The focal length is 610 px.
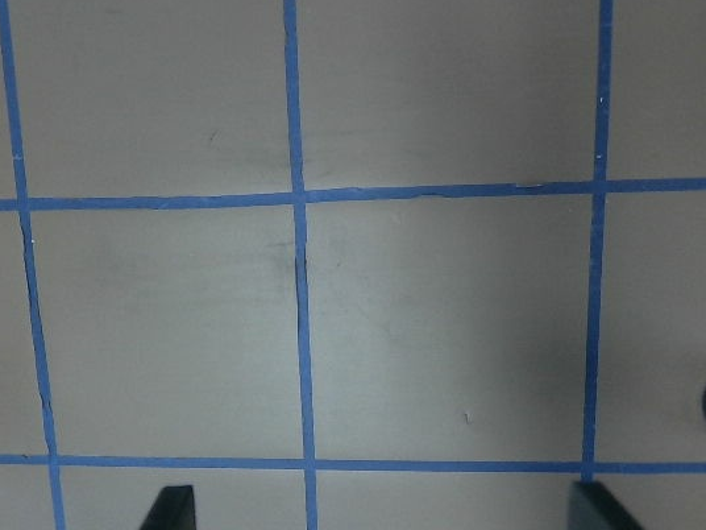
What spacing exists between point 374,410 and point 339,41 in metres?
0.308

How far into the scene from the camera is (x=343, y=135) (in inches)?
19.46

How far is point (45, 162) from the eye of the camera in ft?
1.680

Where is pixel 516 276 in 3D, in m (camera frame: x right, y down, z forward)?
(0.134, 0.009, 0.504)

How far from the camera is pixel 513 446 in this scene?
52.7cm

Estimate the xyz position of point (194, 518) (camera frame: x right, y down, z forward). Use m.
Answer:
(-0.038, 0.061, 0.143)

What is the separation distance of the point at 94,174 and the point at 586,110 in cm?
40.4

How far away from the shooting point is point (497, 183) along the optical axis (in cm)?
49.4

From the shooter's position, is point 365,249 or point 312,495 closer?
point 365,249

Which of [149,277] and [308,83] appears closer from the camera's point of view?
[308,83]

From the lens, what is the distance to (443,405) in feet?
1.721

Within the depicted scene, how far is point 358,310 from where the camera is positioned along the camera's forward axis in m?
0.516

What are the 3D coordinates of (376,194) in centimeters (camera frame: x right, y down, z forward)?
(1.9, -5.8, 50.0)

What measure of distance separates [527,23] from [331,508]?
1.437 feet

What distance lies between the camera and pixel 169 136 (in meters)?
0.502

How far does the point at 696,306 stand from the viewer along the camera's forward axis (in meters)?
0.500

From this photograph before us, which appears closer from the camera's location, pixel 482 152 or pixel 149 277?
pixel 482 152

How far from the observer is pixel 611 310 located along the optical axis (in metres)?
0.504

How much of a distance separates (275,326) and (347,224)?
0.352 feet

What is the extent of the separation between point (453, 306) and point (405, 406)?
97 mm

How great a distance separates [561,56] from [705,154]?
135 millimetres
